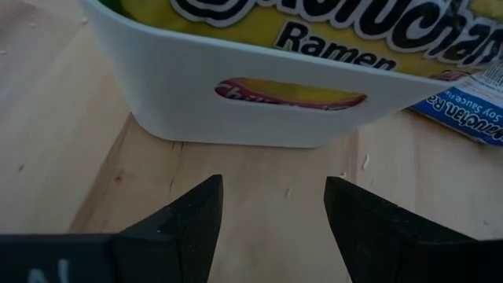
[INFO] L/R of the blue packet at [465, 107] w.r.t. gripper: right
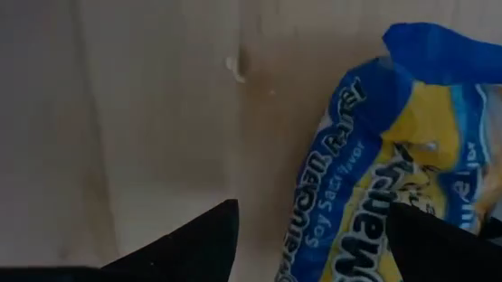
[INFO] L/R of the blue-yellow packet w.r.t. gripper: right
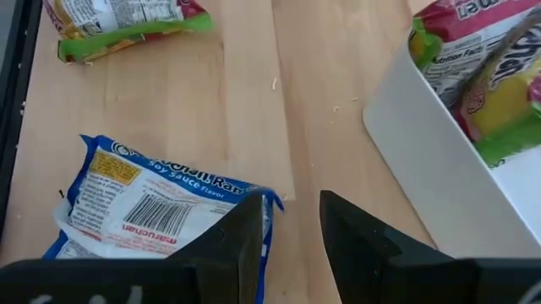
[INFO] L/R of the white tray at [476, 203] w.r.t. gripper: right
